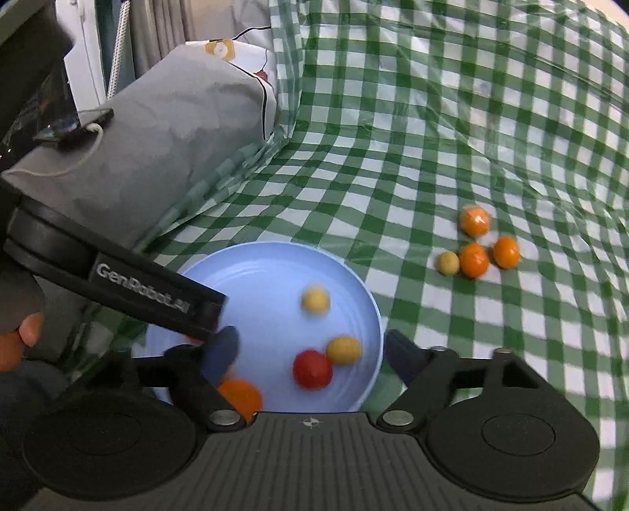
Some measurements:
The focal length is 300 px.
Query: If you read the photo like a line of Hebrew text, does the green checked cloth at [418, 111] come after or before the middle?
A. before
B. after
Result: A.
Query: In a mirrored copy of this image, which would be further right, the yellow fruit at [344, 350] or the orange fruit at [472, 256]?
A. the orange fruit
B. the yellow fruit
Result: B.
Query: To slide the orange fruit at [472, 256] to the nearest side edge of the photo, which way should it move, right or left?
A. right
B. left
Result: A.
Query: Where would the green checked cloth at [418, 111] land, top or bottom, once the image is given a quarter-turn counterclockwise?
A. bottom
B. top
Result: B.
